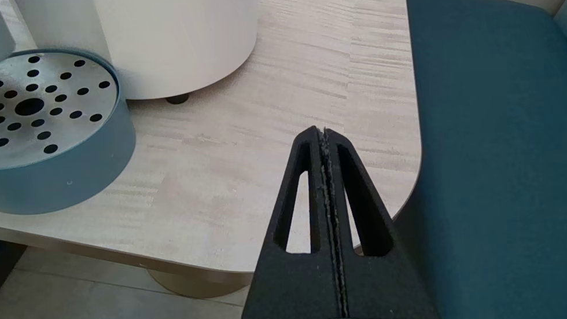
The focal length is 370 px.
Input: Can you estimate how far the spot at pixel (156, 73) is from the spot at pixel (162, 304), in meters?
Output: 0.831 meters
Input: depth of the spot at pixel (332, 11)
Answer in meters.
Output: 0.435 meters
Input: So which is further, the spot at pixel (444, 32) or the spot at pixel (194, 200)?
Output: the spot at pixel (444, 32)
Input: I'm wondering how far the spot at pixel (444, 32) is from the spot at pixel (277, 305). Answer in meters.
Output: 0.937 meters
